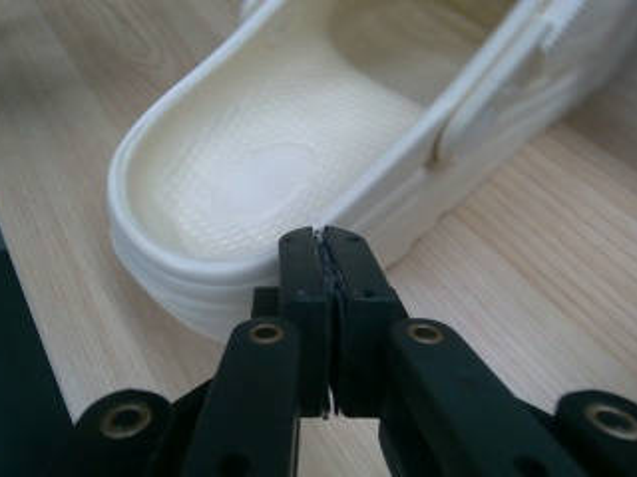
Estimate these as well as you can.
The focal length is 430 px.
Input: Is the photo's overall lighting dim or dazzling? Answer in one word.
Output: Dim
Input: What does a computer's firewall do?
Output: A firewall monitors network traffic and blocks connections that its rules do not allow.
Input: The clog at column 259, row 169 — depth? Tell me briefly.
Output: That's 18.2cm.
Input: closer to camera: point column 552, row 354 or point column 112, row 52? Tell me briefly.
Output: Point column 552, row 354, by the look of it.
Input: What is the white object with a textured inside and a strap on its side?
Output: It is a white clog-style shoe.
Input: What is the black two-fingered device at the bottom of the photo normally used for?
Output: It is normally used for gripping and picking up objects.
